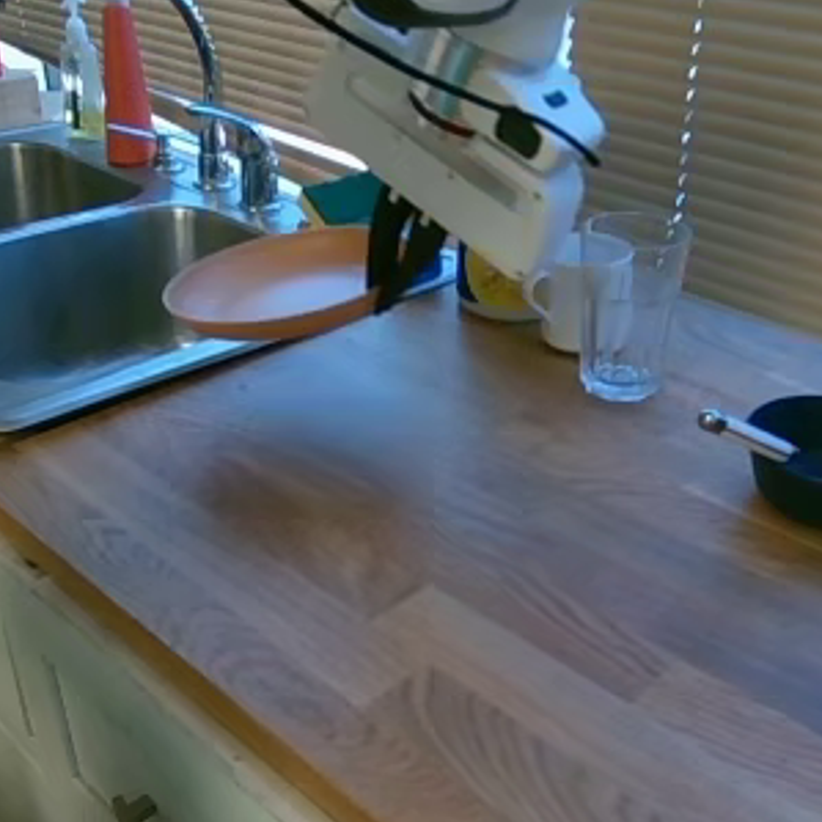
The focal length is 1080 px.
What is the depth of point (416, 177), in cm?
69.3
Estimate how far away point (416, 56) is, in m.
0.629
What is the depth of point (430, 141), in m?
0.679
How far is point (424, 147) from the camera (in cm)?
68.0
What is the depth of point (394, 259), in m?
0.741
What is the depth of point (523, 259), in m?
0.670
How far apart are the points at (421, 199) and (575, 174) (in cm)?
10.3
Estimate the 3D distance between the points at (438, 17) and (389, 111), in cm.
14.8
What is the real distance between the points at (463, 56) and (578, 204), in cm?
11.6
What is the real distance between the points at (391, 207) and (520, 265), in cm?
10.8
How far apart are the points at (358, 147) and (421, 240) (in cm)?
7.3
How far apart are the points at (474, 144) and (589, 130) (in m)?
0.070
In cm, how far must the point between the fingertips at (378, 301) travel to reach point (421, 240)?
7.4
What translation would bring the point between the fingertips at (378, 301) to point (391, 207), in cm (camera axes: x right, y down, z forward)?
1.2, -5.3, -5.6
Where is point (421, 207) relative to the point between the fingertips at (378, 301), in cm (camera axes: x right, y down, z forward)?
3.3, -5.0, -7.1
